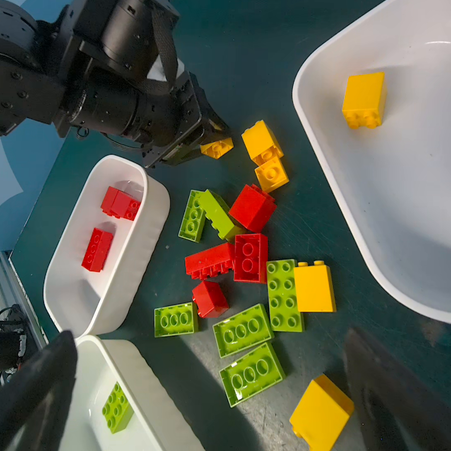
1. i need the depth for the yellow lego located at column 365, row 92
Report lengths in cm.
about 27.3 cm
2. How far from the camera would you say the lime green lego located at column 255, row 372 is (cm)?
about 27.6 cm
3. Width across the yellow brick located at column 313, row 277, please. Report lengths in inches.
about 1.3 in
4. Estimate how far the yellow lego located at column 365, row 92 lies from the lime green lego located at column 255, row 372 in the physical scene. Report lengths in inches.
about 11.0 in
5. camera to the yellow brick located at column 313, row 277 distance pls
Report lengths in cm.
about 26.6 cm
